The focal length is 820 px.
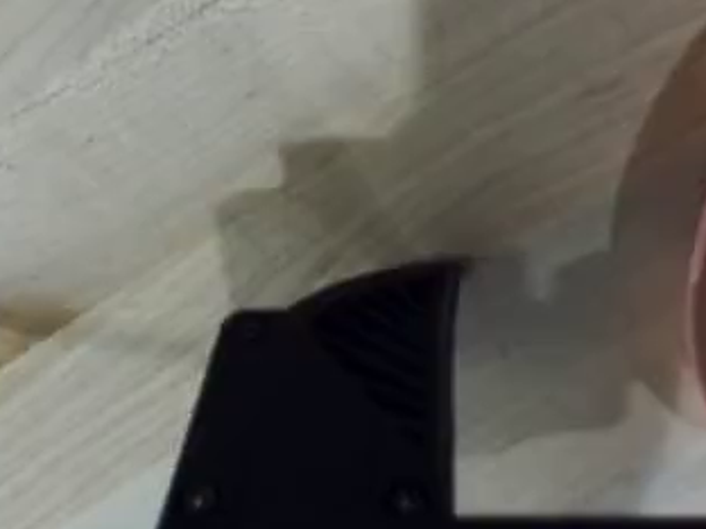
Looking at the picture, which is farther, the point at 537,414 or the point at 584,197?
the point at 537,414

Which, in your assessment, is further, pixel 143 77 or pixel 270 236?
pixel 270 236

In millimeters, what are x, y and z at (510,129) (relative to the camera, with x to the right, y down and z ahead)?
(37, -32, 189)

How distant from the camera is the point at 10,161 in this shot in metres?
0.188

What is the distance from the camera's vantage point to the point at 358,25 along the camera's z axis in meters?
0.176

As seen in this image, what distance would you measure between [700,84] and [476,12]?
0.058m

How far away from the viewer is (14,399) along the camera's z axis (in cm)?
21.9

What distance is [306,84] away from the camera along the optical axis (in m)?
0.182

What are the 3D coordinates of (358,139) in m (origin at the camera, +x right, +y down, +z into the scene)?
(0.002, -0.029, 0.189)

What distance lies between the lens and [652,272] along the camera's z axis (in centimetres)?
21.2

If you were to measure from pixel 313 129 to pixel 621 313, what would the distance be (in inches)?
3.83

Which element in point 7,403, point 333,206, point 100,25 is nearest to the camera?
point 100,25

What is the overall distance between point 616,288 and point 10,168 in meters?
0.148

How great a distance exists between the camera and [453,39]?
179 millimetres

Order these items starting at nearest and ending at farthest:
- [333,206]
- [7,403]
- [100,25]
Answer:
[100,25] → [333,206] → [7,403]

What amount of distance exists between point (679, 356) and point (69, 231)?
163 mm

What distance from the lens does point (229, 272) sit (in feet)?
0.670

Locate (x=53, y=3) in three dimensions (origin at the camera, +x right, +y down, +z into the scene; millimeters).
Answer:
(-59, -52, 172)

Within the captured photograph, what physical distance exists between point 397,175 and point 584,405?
0.302ft

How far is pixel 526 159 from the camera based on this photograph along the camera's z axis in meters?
0.194

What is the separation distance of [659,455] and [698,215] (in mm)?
82

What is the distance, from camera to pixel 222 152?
189 millimetres
